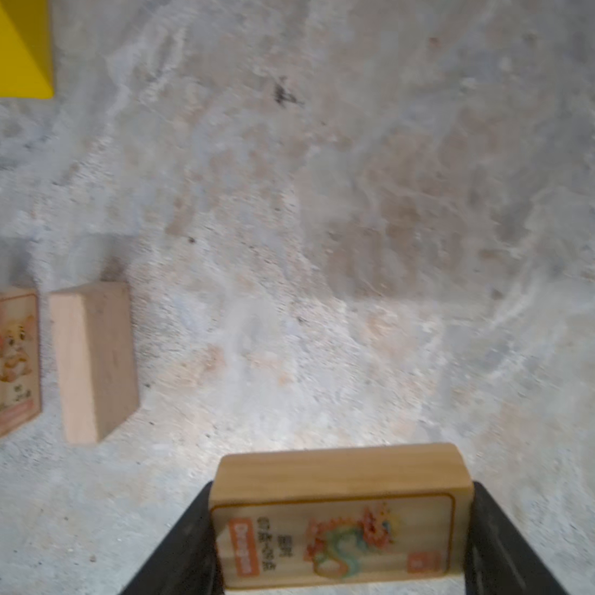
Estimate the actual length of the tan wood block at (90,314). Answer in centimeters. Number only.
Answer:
6.0
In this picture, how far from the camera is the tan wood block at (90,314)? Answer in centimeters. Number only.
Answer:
14.4
